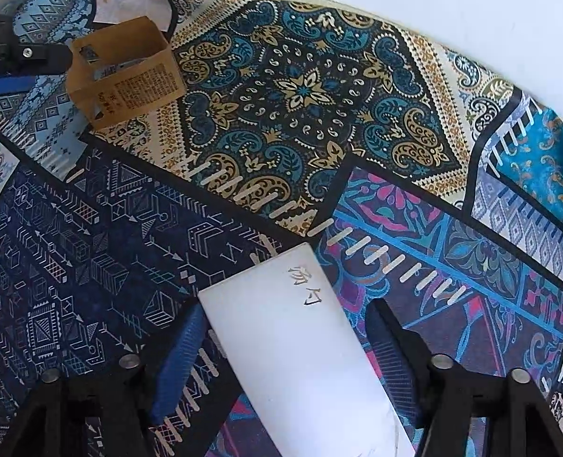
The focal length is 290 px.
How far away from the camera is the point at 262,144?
14.9 cm

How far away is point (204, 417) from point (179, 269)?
0.069m

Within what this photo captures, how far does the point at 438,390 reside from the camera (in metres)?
0.063

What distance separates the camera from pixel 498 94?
13.7cm

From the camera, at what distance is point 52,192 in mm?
139

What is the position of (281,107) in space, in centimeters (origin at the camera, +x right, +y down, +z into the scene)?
(0.0, -7.0, 15.8)

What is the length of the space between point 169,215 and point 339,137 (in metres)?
0.098

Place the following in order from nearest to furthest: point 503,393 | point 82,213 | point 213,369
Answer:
point 503,393 < point 213,369 < point 82,213

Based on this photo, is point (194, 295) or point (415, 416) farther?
point (194, 295)

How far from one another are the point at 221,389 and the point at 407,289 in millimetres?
95

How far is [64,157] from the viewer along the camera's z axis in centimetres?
14.8

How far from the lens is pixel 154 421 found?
6.0 centimetres

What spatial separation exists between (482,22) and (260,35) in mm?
153

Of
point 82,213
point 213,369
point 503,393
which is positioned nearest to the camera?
point 503,393

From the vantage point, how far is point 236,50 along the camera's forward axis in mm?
175

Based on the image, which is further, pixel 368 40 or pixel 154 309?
pixel 368 40

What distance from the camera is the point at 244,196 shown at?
13.9 cm

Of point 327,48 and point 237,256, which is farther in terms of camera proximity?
point 327,48

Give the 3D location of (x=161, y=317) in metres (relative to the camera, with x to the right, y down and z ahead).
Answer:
(-0.054, 0.040, 0.119)

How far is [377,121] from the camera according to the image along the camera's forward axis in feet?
0.514

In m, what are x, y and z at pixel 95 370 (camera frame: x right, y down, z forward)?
(-0.091, 0.070, 0.108)

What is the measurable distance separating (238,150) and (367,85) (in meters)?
0.096

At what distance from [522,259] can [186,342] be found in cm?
18.4
